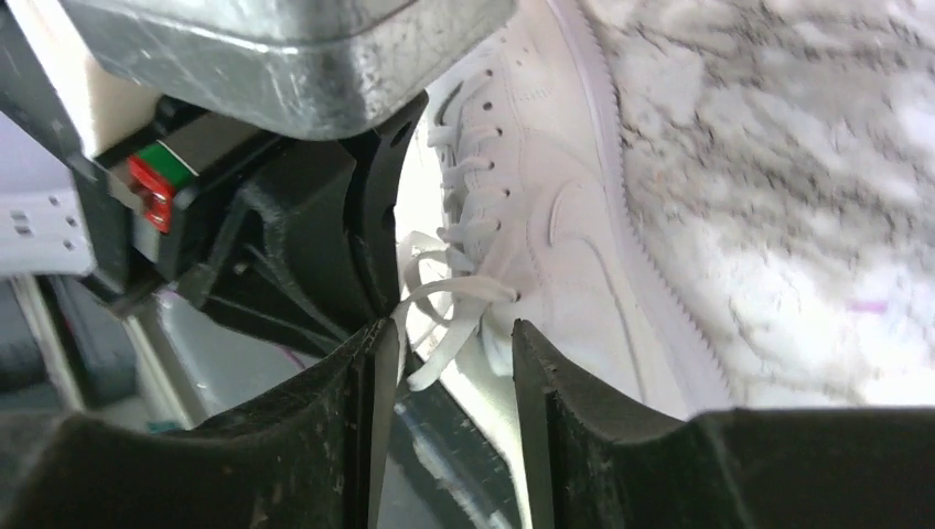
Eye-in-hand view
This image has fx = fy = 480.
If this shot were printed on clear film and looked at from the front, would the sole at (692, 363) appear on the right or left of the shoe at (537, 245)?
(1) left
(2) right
(2)
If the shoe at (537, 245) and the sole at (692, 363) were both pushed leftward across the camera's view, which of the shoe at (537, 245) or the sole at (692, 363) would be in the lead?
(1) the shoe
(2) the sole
(1)
